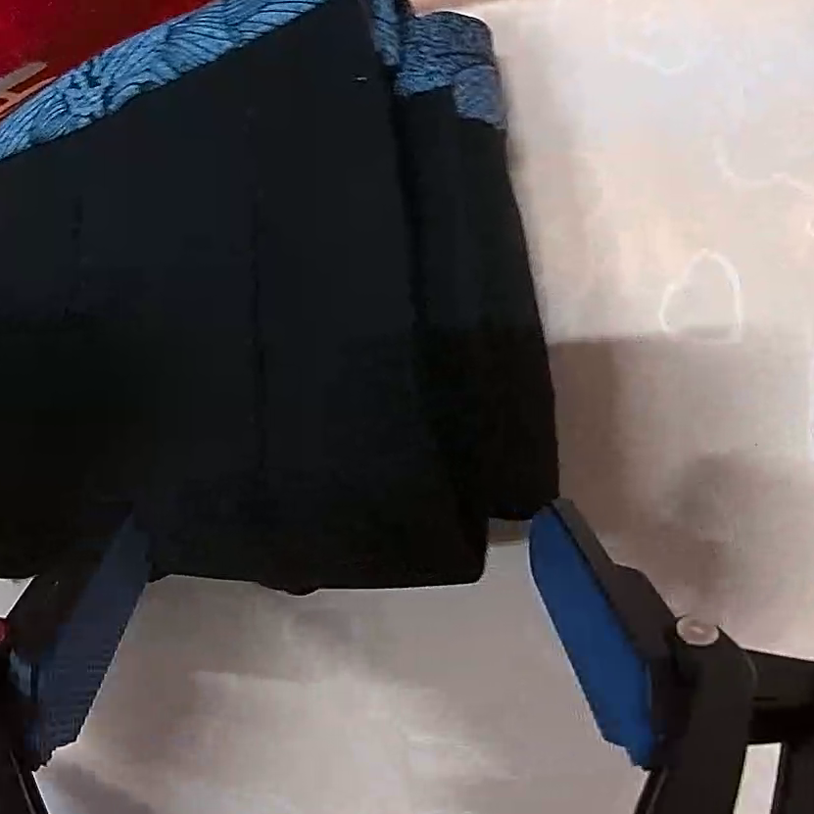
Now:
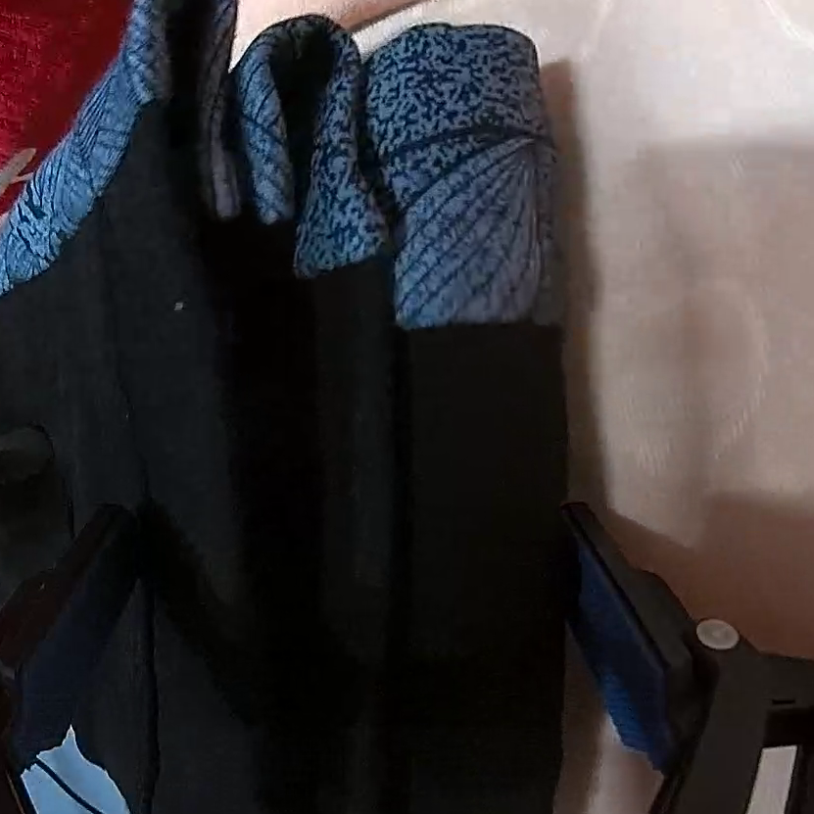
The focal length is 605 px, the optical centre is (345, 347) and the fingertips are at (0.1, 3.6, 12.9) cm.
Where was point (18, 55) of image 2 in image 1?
out of view
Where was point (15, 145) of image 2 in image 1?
[36, 55]
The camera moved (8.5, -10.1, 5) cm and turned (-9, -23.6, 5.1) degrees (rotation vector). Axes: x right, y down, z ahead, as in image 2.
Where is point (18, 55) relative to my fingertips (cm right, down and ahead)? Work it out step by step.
In image 1: out of view, so can't triangulate
Depth ≈ 19.2 cm
Right of the camera ≈ -12.9 cm
Down from the camera ≈ -11.5 cm
From the fingertips = (right, down, depth) − fingertips = (-12.9, -11.5, 19.2) − (0.1, 3.6, 12.9) = (-13.0, -15.1, 6.3) cm
If I closed now, would that point be between the fingertips? no
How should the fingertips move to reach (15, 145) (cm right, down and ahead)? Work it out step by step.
In image 1: (36, 55)
Lens distortion: too large to triangulate
Depth ≈ 25.2 cm
Right of the camera ≈ -16.2 cm
Down from the camera ≈ -9.9 cm
From the fingertips = (right, down, depth) − fingertips = (-16.2, -9.9, 25.2) − (0.1, 3.6, 12.9) = (-16.3, -13.5, 12.3) cm
If I closed now, would that point be between the fingertips? no
